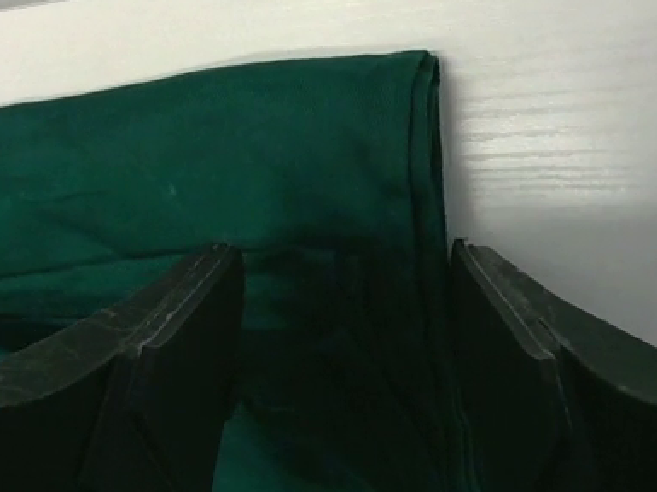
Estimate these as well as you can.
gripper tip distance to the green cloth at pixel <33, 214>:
9 cm
